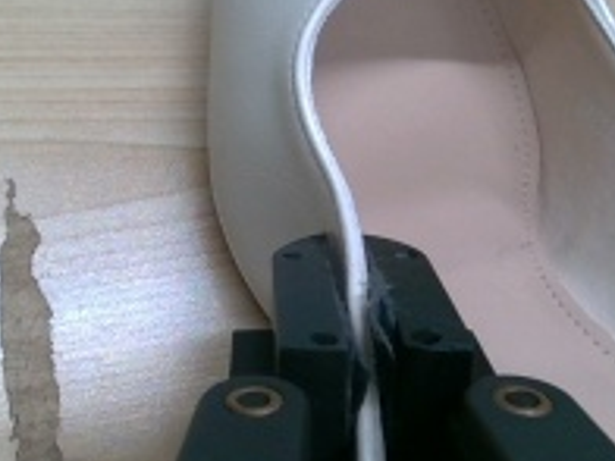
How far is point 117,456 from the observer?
12.0 cm

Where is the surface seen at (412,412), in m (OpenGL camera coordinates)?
(0.012, -0.022, -0.080)

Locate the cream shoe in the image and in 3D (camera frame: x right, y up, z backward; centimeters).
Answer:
(428, 158), at (2.8, 1.6, -16.2)

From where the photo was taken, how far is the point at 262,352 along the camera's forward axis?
88mm

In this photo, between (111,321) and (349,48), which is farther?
(349,48)

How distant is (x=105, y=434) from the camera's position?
0.120 m

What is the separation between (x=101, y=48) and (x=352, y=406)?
0.098 m

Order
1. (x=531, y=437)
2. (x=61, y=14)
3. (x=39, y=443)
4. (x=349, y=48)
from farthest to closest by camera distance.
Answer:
(x=349, y=48) > (x=61, y=14) > (x=39, y=443) > (x=531, y=437)

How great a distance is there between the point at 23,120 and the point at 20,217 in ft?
0.066

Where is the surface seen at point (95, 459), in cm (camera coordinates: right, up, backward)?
(-3.8, -4.2, -11.8)

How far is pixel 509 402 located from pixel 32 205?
0.096 metres

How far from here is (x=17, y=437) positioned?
0.379ft

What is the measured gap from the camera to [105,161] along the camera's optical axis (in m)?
0.136

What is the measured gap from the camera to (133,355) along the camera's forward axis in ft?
0.414

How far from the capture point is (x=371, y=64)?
0.540 feet

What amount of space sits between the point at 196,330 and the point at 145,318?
0.010 metres

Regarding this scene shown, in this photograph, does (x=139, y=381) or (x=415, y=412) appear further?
(x=139, y=381)

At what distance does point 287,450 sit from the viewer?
0.210 feet
